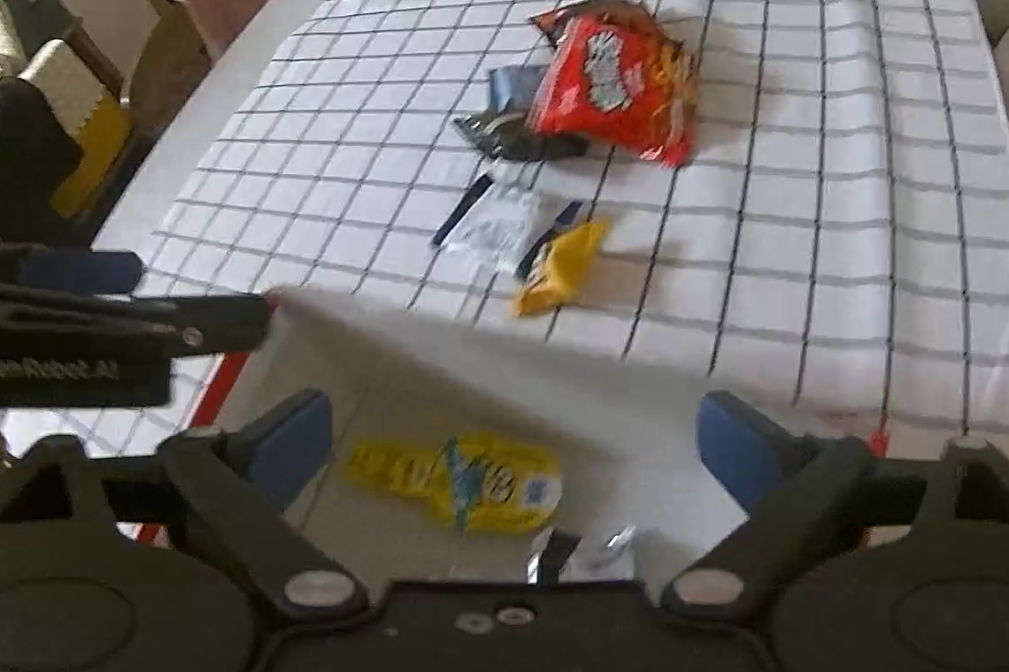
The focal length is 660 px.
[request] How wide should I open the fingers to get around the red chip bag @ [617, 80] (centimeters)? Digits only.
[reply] 9.8
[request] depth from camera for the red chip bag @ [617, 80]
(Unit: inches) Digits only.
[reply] 16.4
